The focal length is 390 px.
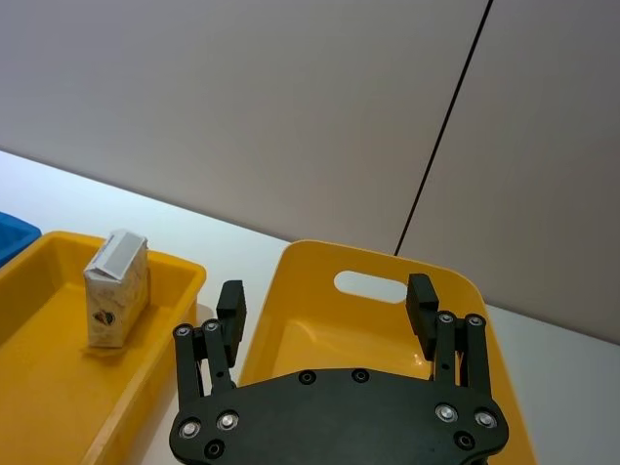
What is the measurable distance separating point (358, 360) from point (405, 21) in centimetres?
35.6

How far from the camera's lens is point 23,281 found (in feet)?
1.210

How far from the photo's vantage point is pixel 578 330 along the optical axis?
21.56 inches

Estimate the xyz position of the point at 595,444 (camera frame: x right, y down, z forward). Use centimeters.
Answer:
(31.1, 23.2, 41.4)

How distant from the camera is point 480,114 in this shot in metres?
0.402

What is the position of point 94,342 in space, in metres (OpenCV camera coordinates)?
(-0.210, 0.107, 0.371)

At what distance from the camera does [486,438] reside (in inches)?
3.86

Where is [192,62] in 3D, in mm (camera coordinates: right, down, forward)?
(-137, -200, 447)

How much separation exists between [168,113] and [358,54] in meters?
0.258

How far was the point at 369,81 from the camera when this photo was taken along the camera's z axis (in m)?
0.411

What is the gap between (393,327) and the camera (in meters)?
0.434

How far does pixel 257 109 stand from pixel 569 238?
16.07 inches

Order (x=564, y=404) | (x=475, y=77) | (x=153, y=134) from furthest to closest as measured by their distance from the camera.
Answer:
(x=153, y=134) > (x=564, y=404) > (x=475, y=77)

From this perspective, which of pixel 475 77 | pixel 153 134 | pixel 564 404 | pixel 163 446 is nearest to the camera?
pixel 163 446

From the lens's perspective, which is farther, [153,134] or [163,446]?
[153,134]

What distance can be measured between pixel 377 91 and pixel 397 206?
149 mm

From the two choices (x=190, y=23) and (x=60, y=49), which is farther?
(x=60, y=49)

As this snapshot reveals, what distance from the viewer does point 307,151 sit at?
1.573 feet

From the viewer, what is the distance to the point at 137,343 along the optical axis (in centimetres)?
39.1

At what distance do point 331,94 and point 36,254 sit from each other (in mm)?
348

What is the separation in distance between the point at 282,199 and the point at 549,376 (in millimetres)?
409

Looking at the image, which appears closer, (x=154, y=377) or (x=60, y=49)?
(x=154, y=377)

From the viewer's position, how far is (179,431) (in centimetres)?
10.7
